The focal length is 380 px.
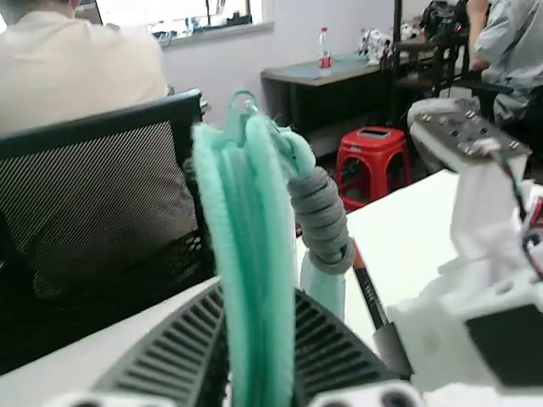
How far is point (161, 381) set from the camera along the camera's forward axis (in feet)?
0.274

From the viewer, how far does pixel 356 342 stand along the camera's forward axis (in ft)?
0.312

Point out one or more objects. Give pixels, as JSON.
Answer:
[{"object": "pouch", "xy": [247, 246]}]

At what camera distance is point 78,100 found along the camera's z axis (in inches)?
26.24

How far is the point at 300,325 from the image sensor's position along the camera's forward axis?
10.2 cm

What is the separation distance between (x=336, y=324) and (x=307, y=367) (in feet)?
0.049

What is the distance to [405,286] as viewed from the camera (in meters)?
0.486

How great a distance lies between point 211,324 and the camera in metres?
0.100

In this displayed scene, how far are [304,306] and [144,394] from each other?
47 mm

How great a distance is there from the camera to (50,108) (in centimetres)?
64.7

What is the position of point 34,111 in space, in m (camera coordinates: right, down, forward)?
(-0.378, -0.145, 0.638)

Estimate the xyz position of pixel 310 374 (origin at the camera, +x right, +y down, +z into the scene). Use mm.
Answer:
(11, 40, 88)

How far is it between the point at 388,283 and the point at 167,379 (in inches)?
17.83

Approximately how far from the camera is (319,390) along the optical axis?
0.278 feet
